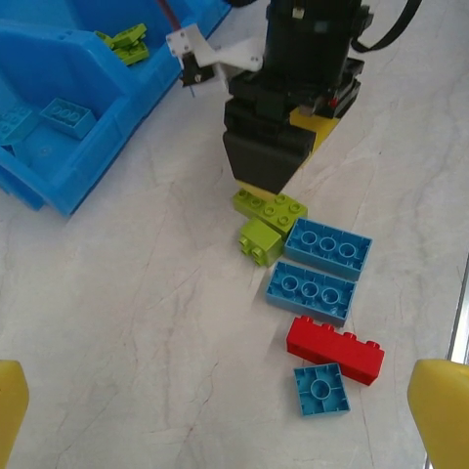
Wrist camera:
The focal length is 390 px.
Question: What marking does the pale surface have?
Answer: Thin, marble-like veins

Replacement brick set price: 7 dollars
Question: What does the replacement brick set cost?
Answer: 7 dollars

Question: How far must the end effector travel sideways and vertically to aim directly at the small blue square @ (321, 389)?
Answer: 7.4 cm right, 13.9 cm down

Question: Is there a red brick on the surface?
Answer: Yes, there is a red brick on the surface.

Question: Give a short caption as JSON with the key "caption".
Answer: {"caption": "Colourful toy bricks on a pale surface beside a blue bin"}

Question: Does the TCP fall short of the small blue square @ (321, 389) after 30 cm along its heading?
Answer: nope

